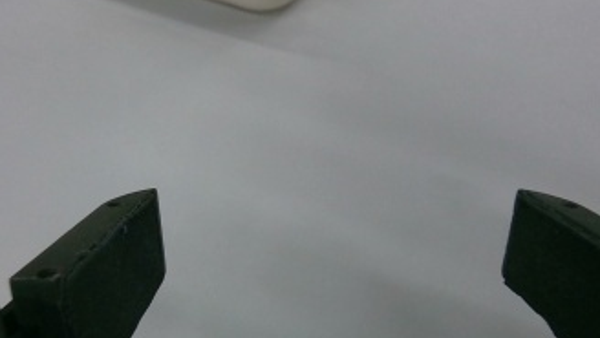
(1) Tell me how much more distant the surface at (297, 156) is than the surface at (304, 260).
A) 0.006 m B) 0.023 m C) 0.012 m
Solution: B
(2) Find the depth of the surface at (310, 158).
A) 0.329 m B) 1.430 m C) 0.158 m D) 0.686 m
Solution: C
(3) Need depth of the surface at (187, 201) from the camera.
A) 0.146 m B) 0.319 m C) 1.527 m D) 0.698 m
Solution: A
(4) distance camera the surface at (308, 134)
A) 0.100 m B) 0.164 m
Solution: B
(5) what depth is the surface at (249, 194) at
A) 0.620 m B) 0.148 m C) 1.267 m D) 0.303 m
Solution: B
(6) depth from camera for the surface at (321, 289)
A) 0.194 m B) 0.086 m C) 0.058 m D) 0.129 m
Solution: D
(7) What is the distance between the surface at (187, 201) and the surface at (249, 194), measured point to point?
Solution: 0.023 m
